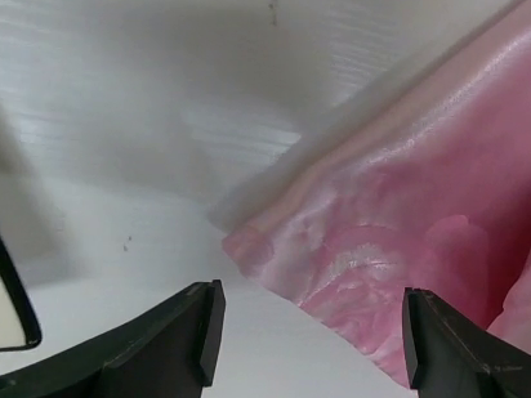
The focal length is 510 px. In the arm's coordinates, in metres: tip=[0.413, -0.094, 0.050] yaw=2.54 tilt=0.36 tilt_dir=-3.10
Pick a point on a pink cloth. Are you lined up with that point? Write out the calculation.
Pink cloth: at (434, 200)
Spot straight below the gripper: (286, 234)
Offset right in the image ≈ 0.054 m
Offset up in the image ≈ 0.006 m
Image right, in the arm's axes = (cos(yaw), sin(yaw)) = (cos(2.54), sin(2.54)) = (-0.824, 0.566)
Image up, in the arm's axes = (-sin(yaw), cos(yaw)) = (-0.566, -0.824)
Move = offset right × image right + offset up × image up = 0.054 × (-0.824, 0.566) + 0.006 × (-0.566, -0.824) = (-0.048, 0.026) m
New position = tip + move = (0.413, -0.094) + (-0.048, 0.026) = (0.365, -0.068) m
Length of the move = √((-0.048)² + 0.026²) = 0.055 m
Lined up (within 0.02 m)? 0.055 ≥ 0.02, so no
